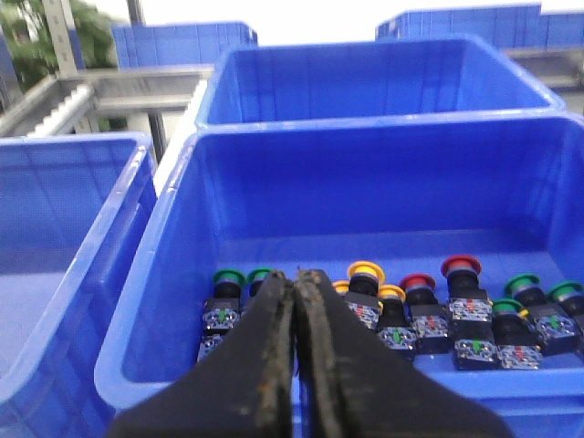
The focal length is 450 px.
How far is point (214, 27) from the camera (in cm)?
144.6
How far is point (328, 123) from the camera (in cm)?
50.2
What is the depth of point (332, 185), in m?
0.538
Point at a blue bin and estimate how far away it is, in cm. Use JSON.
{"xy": [404, 195], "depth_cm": 54.8}
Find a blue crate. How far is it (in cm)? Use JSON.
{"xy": [268, 86], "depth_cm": 80.3}
